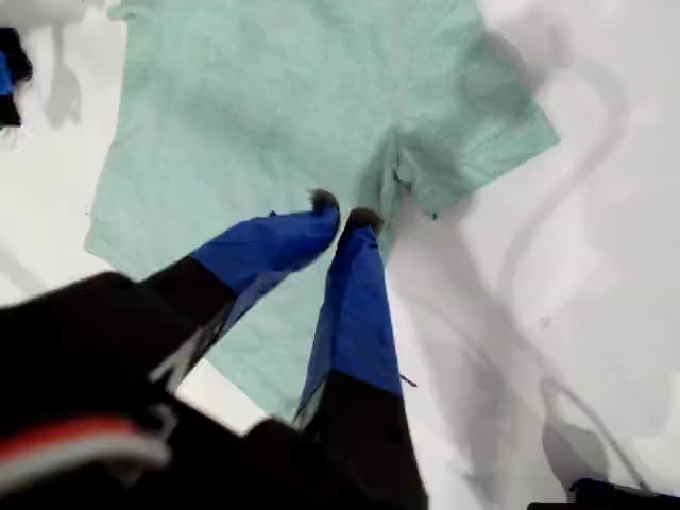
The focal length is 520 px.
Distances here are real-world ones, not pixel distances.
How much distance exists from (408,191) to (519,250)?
7.6 cm

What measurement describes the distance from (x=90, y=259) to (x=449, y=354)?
33.3 cm

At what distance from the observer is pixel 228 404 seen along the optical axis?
418 mm

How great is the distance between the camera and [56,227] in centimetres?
49.3

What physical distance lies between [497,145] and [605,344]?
12.7 cm

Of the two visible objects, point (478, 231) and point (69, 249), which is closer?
point (478, 231)

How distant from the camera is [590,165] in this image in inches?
11.32

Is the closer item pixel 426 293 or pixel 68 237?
pixel 426 293

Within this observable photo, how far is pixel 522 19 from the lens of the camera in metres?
0.288

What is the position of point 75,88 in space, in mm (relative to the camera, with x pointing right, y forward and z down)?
(-231, 468, -149)

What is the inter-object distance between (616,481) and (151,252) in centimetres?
35.9

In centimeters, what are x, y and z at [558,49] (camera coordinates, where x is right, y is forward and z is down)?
(12.0, 28.5, -11.2)

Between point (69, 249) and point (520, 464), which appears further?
point (69, 249)

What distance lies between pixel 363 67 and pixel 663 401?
0.837ft

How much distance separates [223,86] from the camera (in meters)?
0.364

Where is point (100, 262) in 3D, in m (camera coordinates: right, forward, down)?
(-0.211, 0.470, 0.007)

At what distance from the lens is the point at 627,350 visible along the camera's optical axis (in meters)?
0.290

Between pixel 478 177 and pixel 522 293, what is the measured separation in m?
0.073

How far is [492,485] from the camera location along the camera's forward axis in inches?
12.99

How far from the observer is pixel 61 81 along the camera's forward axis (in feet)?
1.552

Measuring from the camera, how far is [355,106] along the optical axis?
325mm
